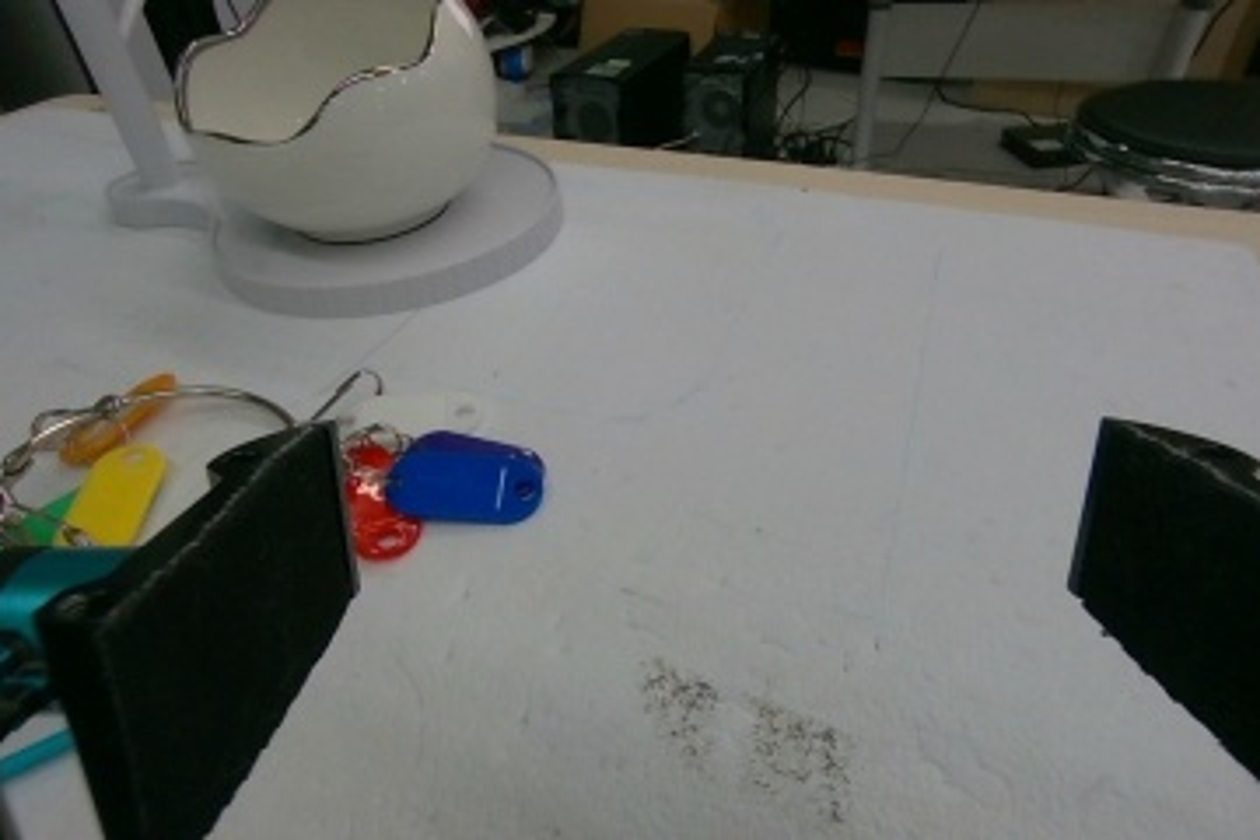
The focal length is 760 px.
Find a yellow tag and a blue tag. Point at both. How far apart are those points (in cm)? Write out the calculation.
Yellow tag: at (117, 495), depth ≈ 23.2 cm
Blue tag: at (463, 481), depth ≈ 22.5 cm
Offset in the image plane ≈ 10.8 cm
Depth offset = 23.2 - 22.5 = 0.7 cm
Straight-line distance = √(offset in the image plane² + depth offset²) = √(10.8² + 0.7²) = 10.8 cm
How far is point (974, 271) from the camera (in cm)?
32.1
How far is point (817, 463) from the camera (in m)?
0.239
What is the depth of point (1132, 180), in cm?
93.5
